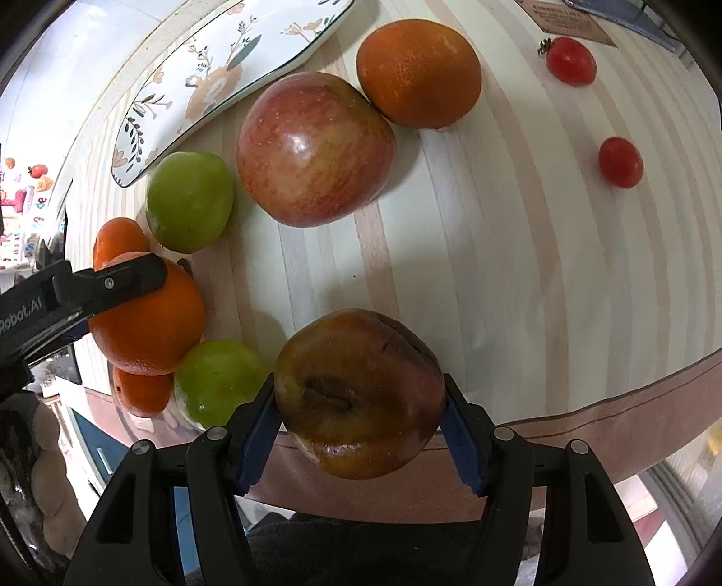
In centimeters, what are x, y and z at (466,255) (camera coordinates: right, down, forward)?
(4.8, -2.3, 11.8)

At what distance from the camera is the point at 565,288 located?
4.09 inches

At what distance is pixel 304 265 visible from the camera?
0.14 metres

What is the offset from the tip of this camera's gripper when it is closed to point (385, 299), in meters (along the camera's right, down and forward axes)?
(0.011, -0.040, 0.002)

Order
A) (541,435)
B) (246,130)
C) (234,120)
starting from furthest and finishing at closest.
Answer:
(234,120)
(541,435)
(246,130)

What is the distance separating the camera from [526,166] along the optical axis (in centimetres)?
10.3

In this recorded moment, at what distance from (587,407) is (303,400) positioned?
141mm

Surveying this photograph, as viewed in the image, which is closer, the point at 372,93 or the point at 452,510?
the point at 372,93

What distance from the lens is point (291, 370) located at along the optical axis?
0.09 metres

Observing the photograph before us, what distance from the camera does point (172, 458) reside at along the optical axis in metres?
0.06

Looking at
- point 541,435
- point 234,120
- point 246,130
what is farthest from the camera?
point 234,120

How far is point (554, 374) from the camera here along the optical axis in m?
0.11

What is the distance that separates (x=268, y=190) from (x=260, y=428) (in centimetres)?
8.4

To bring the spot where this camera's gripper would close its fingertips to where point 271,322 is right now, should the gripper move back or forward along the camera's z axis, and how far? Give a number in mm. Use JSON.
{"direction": "forward", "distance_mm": 24}

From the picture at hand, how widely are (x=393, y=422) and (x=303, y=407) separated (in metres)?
0.03

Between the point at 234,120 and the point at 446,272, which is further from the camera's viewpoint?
the point at 234,120

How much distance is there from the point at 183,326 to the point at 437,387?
13.3 cm

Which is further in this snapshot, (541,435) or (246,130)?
(541,435)

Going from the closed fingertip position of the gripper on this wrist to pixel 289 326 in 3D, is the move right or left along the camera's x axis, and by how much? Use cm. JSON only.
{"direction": "left", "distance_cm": 3.9}

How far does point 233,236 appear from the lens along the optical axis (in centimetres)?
15.7

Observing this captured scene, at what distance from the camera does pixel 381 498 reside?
0.14 meters

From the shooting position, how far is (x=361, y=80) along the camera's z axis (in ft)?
0.28

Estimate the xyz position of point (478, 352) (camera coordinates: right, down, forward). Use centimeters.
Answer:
(5.6, 2.2, 12.0)

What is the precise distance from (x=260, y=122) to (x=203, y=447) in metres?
0.11

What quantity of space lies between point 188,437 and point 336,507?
14.7 cm

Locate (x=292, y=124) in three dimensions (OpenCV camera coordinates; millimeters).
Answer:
(-22, -60, 75)

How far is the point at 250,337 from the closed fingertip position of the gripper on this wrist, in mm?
76
